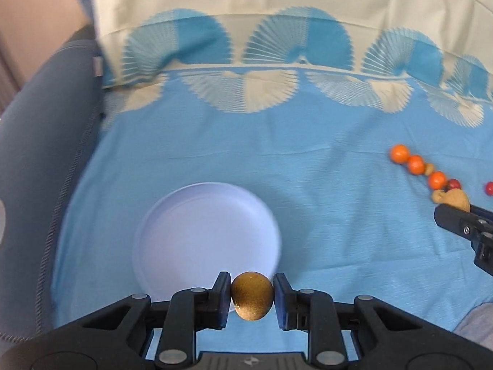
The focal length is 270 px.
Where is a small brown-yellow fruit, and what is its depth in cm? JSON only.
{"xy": [252, 300], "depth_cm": 12.5}
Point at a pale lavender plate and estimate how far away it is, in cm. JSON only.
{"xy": [207, 236], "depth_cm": 36.4}
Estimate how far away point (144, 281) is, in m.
0.310
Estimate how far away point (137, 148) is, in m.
0.444
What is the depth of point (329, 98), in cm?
51.3
